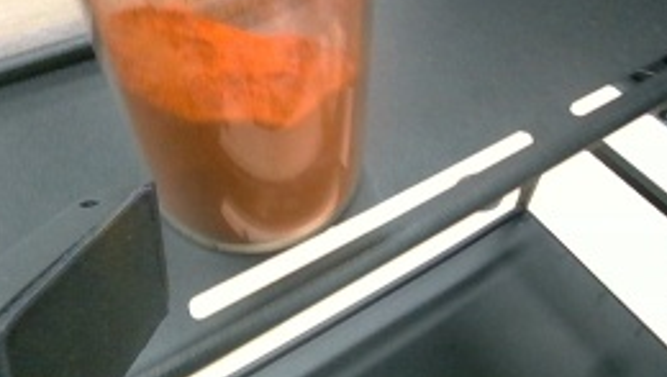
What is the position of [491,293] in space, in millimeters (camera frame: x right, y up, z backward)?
(136, -90, -474)

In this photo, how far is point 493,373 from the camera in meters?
0.430

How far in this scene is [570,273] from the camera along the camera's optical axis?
0.486 m

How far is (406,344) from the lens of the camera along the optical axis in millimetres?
447

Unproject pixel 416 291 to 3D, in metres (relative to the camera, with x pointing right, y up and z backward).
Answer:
(0.072, -0.088, -0.479)

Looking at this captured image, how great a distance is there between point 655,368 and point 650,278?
0.087 meters

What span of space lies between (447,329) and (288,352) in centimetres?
12.9

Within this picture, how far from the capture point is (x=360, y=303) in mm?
469

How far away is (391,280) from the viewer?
484 mm

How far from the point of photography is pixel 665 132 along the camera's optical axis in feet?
1.973

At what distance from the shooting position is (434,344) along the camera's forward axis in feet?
1.465

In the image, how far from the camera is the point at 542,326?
17.86 inches

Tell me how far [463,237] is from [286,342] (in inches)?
7.34

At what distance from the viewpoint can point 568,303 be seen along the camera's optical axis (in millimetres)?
467

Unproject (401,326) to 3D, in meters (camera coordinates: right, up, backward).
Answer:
(0.056, -0.113, -0.457)

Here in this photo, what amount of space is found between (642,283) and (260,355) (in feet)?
1.098

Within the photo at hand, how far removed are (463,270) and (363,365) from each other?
0.124 meters
